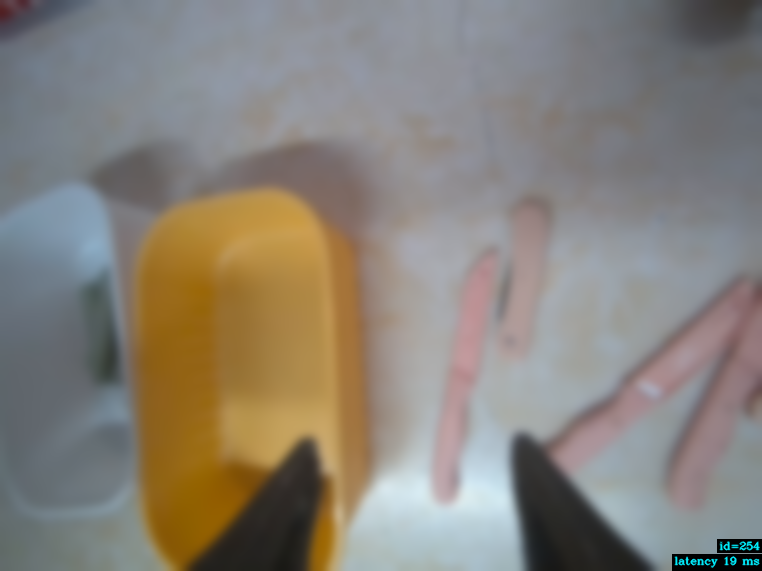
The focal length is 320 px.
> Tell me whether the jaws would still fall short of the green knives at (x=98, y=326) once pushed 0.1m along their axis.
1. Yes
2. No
1
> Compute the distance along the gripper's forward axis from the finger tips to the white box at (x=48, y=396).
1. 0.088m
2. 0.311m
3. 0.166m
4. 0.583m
3
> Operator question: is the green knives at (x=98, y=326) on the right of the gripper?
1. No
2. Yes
1
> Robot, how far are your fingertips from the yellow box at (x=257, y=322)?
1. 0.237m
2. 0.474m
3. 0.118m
1
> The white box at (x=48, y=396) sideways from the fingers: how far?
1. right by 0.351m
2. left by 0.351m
2
